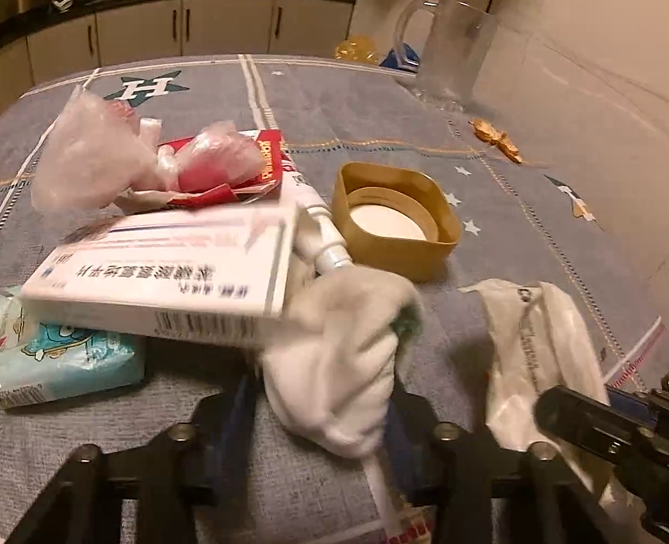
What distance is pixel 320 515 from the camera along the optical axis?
0.094 meters

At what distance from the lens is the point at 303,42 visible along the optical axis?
116.0 centimetres

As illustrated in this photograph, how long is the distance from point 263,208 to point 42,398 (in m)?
0.118

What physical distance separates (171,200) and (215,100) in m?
0.202

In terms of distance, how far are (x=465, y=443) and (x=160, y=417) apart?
103 mm

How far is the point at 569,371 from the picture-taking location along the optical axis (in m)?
0.102

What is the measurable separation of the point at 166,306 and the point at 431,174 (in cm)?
22.6

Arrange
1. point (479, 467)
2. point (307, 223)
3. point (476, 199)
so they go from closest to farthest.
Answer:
point (479, 467)
point (307, 223)
point (476, 199)

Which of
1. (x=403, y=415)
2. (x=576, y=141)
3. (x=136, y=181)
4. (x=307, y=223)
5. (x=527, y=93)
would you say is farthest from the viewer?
(x=527, y=93)

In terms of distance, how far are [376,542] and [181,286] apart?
0.112 meters

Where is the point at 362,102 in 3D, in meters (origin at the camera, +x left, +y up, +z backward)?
(-0.032, 0.181, -0.324)

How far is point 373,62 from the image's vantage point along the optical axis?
2.536 ft

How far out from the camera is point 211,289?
9.4 cm

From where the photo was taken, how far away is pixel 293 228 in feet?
0.390

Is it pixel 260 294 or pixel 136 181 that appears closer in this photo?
pixel 260 294

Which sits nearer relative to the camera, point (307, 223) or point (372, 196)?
point (307, 223)

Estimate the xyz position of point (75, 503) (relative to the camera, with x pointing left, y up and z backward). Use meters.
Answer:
(0.053, -0.048, -0.040)

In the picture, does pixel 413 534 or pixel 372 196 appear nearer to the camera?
pixel 413 534

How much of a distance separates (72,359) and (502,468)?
0.136 meters

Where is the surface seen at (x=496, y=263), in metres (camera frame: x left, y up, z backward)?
(-0.107, 0.006, -0.202)

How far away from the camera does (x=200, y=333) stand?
9.4cm

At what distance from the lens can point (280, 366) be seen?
3.76 inches

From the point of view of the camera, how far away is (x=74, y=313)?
3.54 inches
